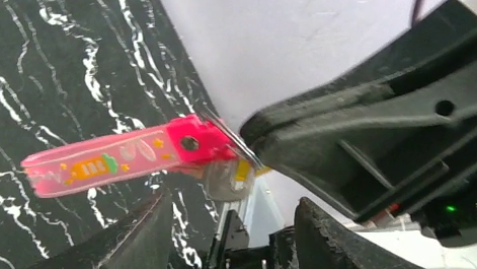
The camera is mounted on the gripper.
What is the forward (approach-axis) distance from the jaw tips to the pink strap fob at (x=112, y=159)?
0.009m.
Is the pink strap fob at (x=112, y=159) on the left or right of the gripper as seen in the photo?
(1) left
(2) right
(1) left
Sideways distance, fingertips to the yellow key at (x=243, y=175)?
Right by 0.005m.
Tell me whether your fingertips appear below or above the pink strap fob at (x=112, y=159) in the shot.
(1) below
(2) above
(1) below
